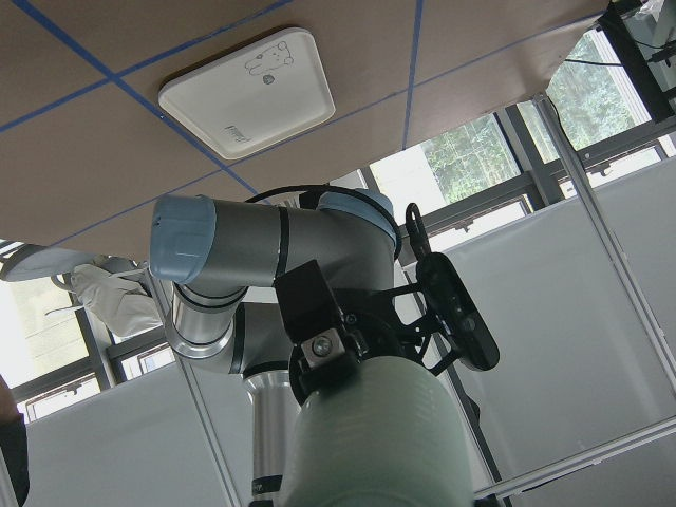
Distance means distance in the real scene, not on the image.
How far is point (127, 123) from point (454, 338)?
566mm

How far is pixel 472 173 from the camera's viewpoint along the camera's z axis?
2.74 m

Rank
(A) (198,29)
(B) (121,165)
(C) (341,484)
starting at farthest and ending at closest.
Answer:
(B) (121,165) > (A) (198,29) > (C) (341,484)

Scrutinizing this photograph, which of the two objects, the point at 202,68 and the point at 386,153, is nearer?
the point at 202,68

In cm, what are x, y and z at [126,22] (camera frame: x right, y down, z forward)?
(-22.0, -24.2, 50.7)

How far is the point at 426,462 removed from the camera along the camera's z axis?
5.81 inches

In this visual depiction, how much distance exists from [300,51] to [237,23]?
0.398 ft

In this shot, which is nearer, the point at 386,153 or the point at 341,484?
the point at 341,484

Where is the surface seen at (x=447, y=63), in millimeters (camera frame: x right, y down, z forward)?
(202, -355, 907)

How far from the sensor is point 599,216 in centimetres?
124.8

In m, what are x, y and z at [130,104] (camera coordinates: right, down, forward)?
(-0.275, -0.201, 0.649)

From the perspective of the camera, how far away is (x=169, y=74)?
0.62 m

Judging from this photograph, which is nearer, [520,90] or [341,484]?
[341,484]

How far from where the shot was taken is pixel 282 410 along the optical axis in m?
0.70

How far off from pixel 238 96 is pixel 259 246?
1.257ft

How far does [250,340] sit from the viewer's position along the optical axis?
2.348ft

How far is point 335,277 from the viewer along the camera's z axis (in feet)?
1.47

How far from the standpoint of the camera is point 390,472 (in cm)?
13.9

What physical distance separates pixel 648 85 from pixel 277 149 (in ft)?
2.60

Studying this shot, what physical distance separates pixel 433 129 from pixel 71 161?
0.85 m

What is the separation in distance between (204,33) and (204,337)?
361 mm

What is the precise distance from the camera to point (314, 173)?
1239mm

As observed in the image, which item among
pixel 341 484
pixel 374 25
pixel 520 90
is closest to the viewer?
pixel 341 484
